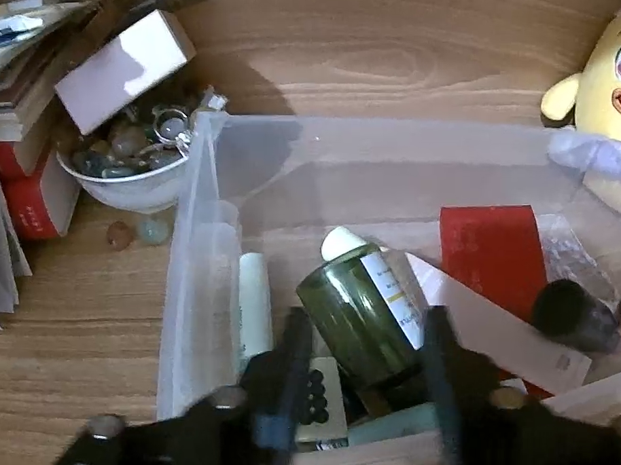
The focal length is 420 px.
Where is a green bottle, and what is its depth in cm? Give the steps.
Position in the image: (360, 309)
Edges: (328, 345), (409, 298)
Span in pixels = sqrt((409 - 328)^2 + (345 - 298)^2) = 94 px
Physical span: about 3.7 cm
Distance = focal length * physical span / span in pixels = 420 * 3.7 / 94 = 16.5 cm
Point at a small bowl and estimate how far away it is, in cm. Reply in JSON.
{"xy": [145, 193], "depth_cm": 20.2}
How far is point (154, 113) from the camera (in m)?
0.210
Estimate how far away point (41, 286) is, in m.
0.187
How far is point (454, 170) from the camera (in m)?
0.246
